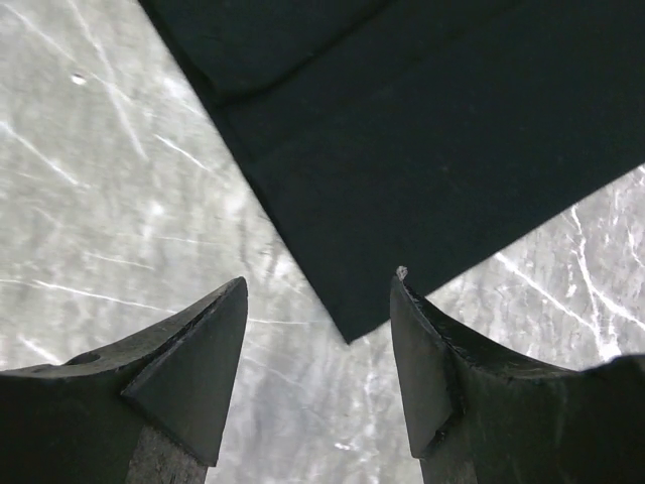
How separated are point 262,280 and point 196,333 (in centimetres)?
13.7

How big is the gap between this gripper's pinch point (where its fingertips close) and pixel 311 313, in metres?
0.092

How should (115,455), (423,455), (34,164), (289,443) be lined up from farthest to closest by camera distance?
(289,443) > (34,164) > (423,455) > (115,455)

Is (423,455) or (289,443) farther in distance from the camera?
(289,443)

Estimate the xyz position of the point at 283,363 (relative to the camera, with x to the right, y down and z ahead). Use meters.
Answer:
(-0.028, 0.075, 0.239)

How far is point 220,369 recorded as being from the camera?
0.115 m

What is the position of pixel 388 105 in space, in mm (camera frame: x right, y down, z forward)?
(33, -76, 223)

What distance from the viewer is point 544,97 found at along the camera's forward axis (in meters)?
0.230

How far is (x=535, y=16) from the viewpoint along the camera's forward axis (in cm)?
22.4

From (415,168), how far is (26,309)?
0.235 m

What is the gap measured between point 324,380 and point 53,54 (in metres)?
0.236

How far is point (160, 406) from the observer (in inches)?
3.00

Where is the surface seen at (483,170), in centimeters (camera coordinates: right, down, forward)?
(8.9, -4.0, 23.2)

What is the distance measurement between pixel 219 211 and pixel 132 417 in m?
0.169

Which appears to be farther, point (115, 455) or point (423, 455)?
point (423, 455)

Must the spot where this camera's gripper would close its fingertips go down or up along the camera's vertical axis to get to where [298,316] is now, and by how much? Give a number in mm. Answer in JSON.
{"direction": "down", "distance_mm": 27}

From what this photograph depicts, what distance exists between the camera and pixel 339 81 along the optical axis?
0.724 feet

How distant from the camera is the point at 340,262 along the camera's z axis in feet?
0.759

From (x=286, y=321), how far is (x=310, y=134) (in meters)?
0.109

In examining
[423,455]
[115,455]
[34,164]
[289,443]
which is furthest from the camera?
[289,443]

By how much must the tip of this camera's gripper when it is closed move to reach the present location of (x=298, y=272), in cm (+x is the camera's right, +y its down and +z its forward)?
(-1.3, 0.1, 8.4)

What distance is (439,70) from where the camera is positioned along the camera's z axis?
0.732 feet

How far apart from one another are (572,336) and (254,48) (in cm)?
26.0

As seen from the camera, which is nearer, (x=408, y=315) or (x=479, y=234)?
(x=408, y=315)

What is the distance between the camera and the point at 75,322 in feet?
0.739

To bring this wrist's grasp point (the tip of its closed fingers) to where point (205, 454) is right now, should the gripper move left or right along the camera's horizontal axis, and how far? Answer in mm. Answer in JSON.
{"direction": "left", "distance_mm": 27}

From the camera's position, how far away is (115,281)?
0.225 metres
